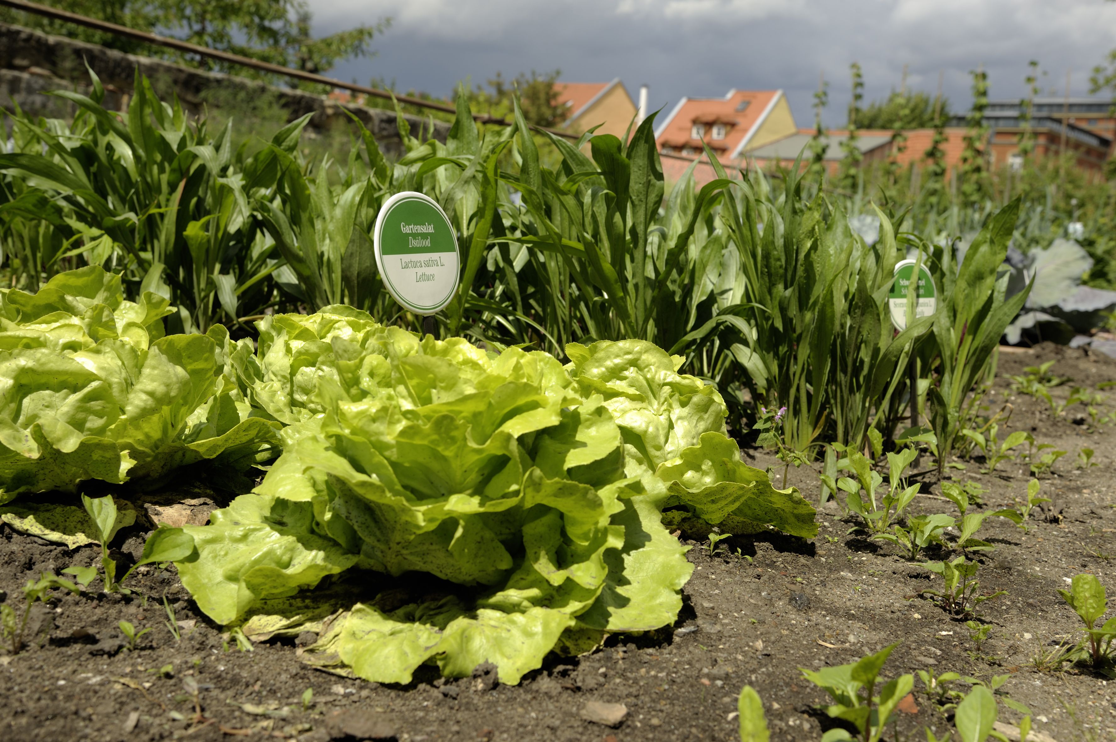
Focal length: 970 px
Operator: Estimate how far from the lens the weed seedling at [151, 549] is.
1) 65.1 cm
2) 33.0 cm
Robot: 1
